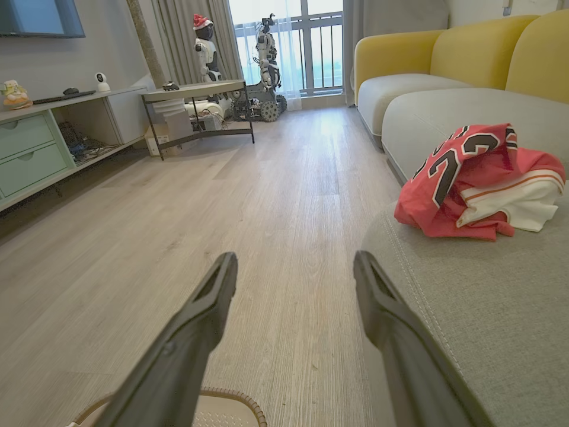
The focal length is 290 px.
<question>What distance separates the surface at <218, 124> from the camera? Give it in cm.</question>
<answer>293 cm.</answer>
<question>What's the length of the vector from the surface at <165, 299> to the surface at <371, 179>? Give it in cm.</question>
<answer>107 cm.</answer>
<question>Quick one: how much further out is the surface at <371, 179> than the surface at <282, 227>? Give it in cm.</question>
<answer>29 cm.</answer>
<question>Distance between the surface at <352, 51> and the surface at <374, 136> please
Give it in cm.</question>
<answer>200 cm.</answer>
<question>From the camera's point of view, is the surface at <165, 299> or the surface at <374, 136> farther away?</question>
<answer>The surface at <374, 136>.</answer>
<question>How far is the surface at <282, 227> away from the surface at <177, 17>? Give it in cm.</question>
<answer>319 cm.</answer>
